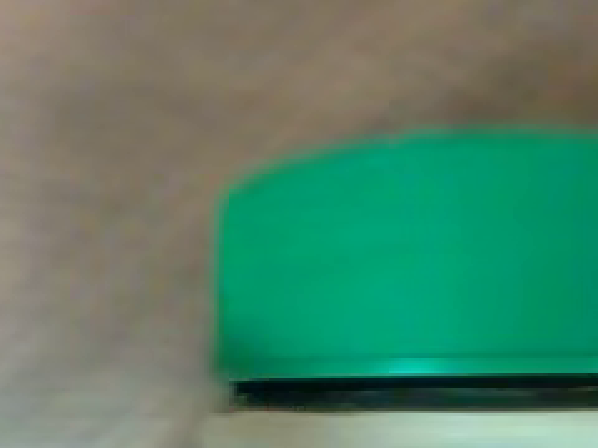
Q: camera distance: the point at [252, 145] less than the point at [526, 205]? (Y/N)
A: N
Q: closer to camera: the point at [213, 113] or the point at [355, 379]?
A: The point at [355, 379]
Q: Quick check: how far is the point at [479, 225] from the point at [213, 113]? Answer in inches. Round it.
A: ~3 inches
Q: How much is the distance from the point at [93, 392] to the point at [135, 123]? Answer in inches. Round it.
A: ~2 inches
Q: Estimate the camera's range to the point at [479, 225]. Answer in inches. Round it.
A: ~3 inches
